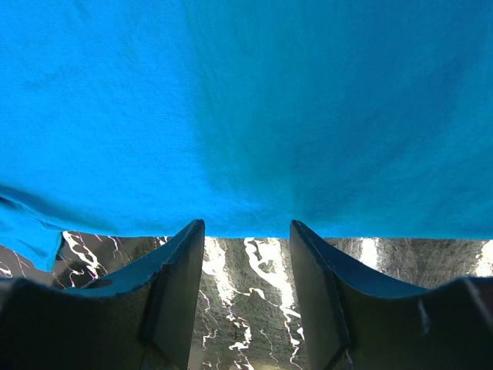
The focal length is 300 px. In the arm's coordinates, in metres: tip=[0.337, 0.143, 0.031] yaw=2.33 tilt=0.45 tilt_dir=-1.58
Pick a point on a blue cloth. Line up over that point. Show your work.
Blue cloth: pixel (250, 116)
Spot straight below the gripper: (258, 204)
Offset right in the image ~ -0.003 m
Offset up in the image ~ 0.050 m
Image right, in the arm's axes = (cos(yaw), sin(yaw)) = (cos(2.33), sin(2.33)) = (-0.688, 0.725)
Image up, in the arm's axes = (-sin(yaw), cos(yaw)) = (-0.725, -0.688)
Move = offset right * image right + offset up * image up = -0.003 * (-0.688, 0.725) + 0.050 * (-0.725, -0.688) = (-0.034, -0.037) m
Target = tip + move = (0.337, 0.143) + (-0.034, -0.037) = (0.303, 0.106) m
Distance to move = sqrt((-0.034)**2 + (-0.037)**2) = 0.050 m
Lined up already (within 0.02 m)? 0.050 >= 0.02, so no
